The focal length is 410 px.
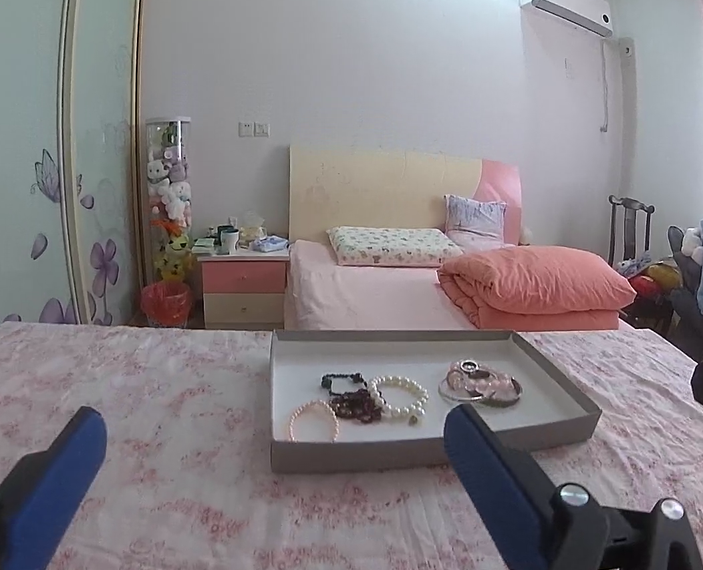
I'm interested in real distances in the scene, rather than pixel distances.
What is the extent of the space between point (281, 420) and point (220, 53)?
226.5 cm

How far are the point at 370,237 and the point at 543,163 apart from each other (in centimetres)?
146.8

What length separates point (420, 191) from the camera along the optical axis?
2367 mm

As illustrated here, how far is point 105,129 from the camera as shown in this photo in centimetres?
157.0

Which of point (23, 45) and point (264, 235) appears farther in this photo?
point (264, 235)

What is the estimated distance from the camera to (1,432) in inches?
10.25

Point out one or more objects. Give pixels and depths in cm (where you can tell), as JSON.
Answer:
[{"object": "white pearl bracelet", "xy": [402, 396]}, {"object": "orange quilt", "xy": [539, 283], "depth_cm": 131.7}, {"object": "nightstand", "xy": [243, 279], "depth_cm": 203.1}, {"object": "shallow grey tray", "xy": [379, 453], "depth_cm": 30.1}, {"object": "pink flowered cloth", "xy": [212, 563], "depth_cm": 20.4}, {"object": "pink pearl bracelet", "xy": [313, 421]}]

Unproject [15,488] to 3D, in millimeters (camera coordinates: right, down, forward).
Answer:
(-65, 42, 54)

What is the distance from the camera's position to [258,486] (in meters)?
0.281

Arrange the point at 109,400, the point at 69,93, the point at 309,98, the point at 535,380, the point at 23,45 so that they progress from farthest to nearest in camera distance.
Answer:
the point at 309,98 → the point at 69,93 → the point at 23,45 → the point at 535,380 → the point at 109,400

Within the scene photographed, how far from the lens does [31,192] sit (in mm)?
1031

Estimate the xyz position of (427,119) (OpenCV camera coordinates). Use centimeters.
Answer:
(48.9, -99.6, 232.9)

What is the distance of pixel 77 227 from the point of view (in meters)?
1.336

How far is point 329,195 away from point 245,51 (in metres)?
0.979

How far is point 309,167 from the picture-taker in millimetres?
2215

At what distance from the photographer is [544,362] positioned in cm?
45.8

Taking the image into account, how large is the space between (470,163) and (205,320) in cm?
181.5
